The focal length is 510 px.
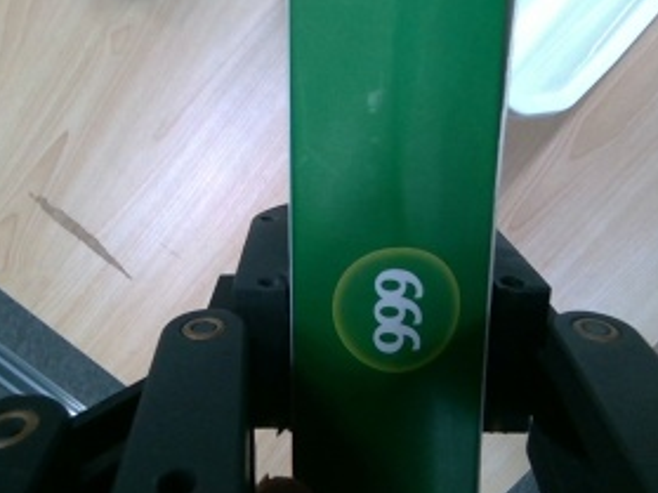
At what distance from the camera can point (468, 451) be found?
79 mm

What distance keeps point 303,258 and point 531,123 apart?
0.976 ft

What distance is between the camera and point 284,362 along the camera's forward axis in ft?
0.275

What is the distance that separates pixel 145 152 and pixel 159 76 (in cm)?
5.1

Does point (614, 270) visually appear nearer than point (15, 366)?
Yes

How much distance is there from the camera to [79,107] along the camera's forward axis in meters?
0.342

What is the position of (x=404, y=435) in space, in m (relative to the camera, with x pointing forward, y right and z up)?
(0.079, 0.011, -0.029)

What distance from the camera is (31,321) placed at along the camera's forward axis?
1099mm

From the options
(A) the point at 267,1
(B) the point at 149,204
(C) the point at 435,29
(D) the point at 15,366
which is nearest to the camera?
(C) the point at 435,29

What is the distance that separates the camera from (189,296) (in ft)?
1.190

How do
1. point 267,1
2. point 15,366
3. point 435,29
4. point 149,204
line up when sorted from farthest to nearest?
1. point 15,366
2. point 149,204
3. point 267,1
4. point 435,29

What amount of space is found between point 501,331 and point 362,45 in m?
0.049

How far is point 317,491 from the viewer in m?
0.081

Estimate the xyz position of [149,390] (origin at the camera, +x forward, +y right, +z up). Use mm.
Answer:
(63, -22, -18)

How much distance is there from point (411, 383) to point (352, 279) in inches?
0.72

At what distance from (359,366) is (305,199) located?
2.6 centimetres

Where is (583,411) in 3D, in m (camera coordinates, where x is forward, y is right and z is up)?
(0.064, 0.032, -0.021)

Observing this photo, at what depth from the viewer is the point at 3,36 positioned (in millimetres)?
336

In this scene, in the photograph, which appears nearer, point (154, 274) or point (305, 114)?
point (305, 114)

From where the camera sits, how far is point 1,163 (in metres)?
0.353

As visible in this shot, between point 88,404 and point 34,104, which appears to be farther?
point 88,404

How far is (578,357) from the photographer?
70mm
